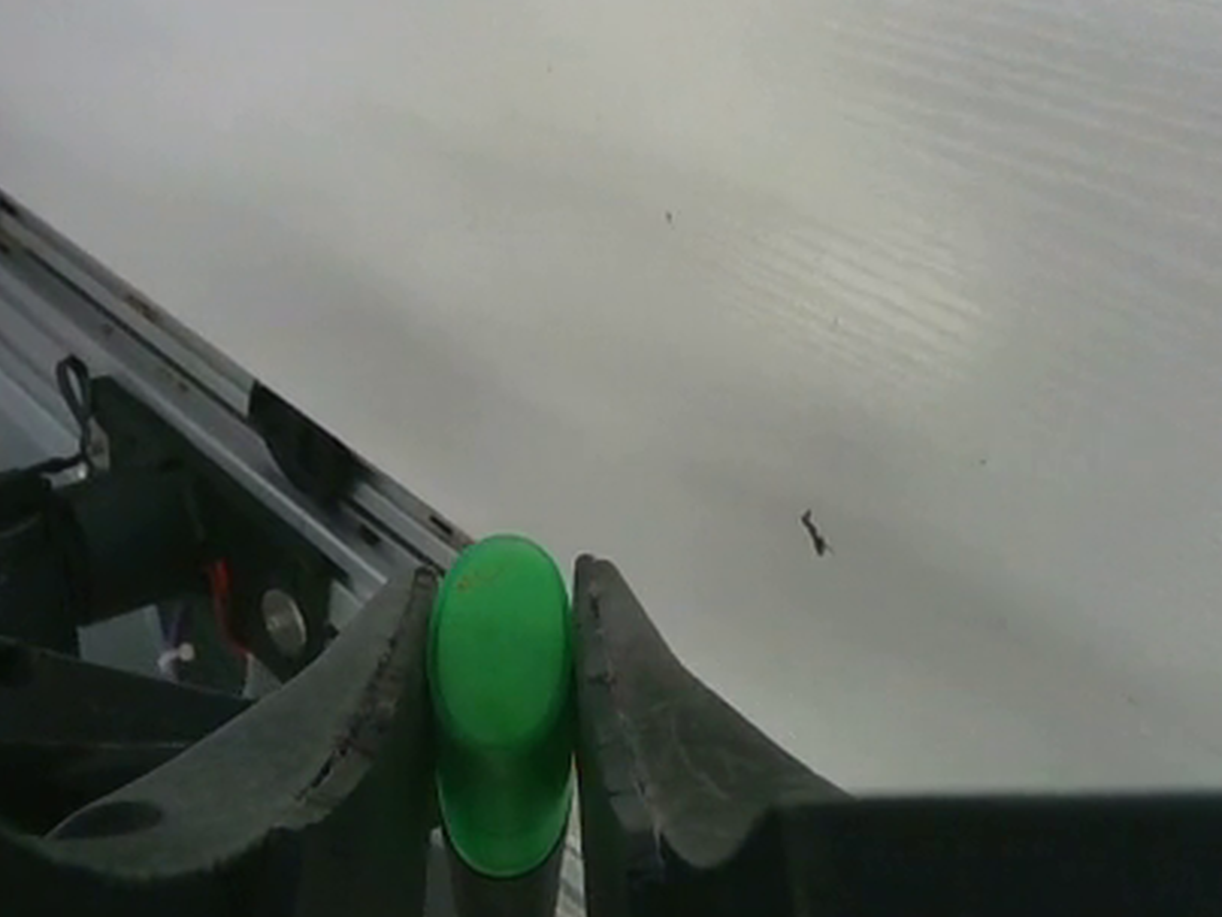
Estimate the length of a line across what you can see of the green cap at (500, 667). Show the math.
Actual span ≈ 3.8 cm
Endpoints: (500, 537), (500, 876)
Apparent span = 876 - 537 = 339 px
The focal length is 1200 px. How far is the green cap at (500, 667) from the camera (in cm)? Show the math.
Depth = focal length · actual span / apparent span = 1200 · 3.8 / 339 = 13.5 cm
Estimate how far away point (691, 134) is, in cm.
30.9
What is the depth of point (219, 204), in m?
0.48
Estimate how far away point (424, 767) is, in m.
0.10
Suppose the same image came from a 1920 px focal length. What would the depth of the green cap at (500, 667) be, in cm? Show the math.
Depth = focal length · actual span / apparent span = 1920 · 3.8 / 339 = 21.5 cm
